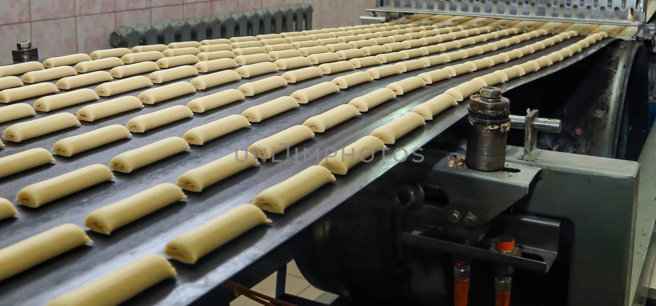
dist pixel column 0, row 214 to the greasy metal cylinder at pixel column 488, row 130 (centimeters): 46.3
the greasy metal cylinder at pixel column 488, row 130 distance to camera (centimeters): 90.7
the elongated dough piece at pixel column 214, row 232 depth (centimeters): 67.8
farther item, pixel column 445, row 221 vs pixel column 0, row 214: pixel column 445, row 221
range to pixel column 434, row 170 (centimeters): 93.6
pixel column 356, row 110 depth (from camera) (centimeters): 97.3
